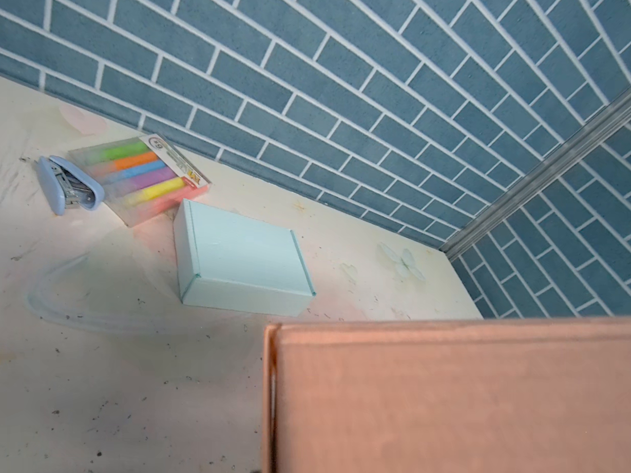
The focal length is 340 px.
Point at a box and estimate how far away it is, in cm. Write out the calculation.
Pixel: (240, 260)
Edge pixels: (238, 310), (249, 218)
Apparent span = sqrt((249 - 238)**2 + (310 - 218)**2) = 93 px
Actual span ~ 10.8 cm
Distance = focal length * actual span / apparent span = 340 * 10.8 / 93 = 39.5 cm
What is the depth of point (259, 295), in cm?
38.2
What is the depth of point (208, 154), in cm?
58.0
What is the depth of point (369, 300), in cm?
55.5
